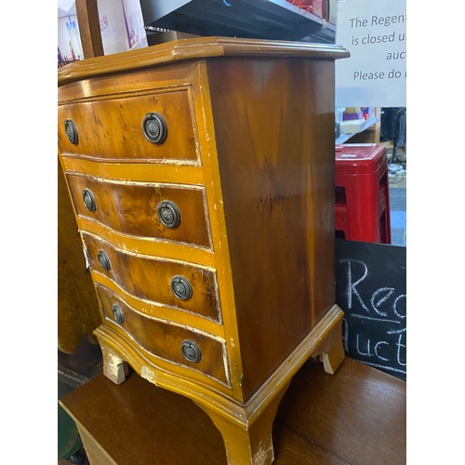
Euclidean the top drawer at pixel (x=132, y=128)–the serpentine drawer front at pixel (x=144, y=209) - 140 millimetres
